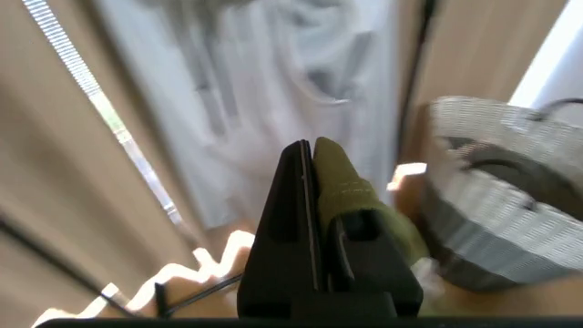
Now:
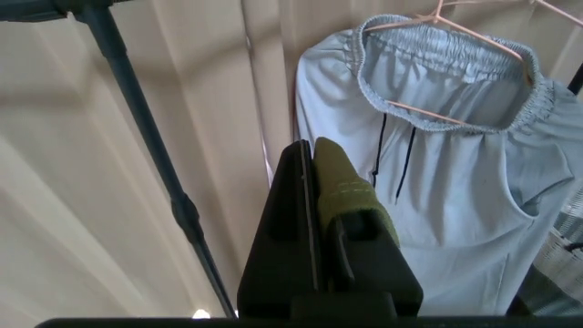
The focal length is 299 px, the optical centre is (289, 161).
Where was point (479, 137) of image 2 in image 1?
out of view
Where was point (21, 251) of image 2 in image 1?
out of view
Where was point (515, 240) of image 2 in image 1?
[351, 140]
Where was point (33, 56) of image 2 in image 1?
out of view
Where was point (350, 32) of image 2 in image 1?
out of view
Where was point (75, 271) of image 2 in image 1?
out of view
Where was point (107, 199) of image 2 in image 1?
out of view
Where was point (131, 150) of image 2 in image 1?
out of view
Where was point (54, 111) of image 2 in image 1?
out of view
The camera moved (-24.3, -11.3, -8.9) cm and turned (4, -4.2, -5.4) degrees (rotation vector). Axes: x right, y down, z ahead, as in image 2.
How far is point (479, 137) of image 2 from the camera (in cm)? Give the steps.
Same point in image 1: out of view, so can't triangulate
Depth ≈ 38.1 cm
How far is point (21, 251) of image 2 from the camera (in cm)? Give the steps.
Same point in image 1: out of view, so can't triangulate
Depth ≈ 64.1 cm
